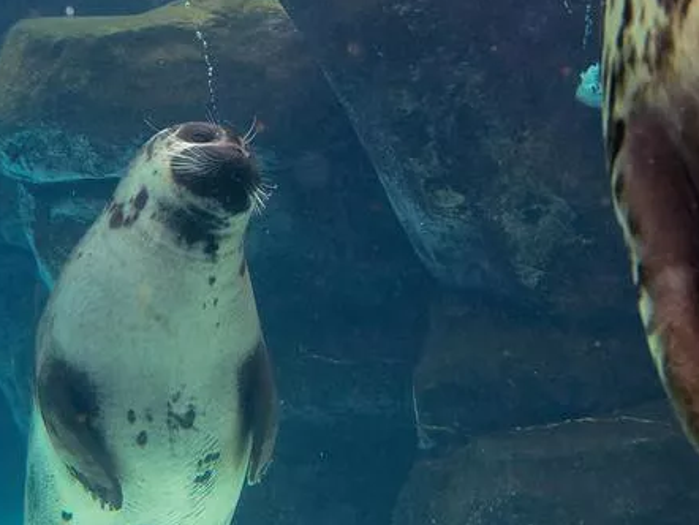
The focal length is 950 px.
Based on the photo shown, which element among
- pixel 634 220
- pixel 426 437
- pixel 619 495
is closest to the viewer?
pixel 634 220

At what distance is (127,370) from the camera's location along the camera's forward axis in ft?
18.1

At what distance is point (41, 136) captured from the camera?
10436 millimetres

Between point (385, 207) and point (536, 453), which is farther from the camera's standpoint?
point (385, 207)

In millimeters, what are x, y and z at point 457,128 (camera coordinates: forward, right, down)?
(8967, 1017, -1241)

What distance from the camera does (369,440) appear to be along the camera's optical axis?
33.9 ft

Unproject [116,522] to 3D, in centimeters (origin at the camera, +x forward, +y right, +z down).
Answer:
(605, -145, 163)

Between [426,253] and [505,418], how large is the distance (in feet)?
6.18

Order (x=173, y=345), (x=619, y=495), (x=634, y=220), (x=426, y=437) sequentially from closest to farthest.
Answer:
(x=634, y=220) → (x=173, y=345) → (x=619, y=495) → (x=426, y=437)

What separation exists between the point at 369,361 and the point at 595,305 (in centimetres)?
271

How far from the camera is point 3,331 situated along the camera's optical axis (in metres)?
14.4

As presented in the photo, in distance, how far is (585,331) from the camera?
8.69 m

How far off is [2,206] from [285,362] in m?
5.85

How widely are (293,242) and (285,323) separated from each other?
0.88 meters

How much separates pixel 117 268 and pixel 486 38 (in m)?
4.91

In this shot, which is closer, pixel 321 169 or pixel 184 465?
pixel 184 465

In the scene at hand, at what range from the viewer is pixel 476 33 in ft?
30.0

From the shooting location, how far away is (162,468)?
5750 mm

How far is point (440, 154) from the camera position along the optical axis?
9.04 metres

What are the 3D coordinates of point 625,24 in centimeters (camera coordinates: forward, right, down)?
(111, 32, -28)

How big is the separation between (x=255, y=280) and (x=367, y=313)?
125 cm

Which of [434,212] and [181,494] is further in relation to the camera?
[434,212]

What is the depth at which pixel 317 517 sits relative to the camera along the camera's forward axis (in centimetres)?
1014
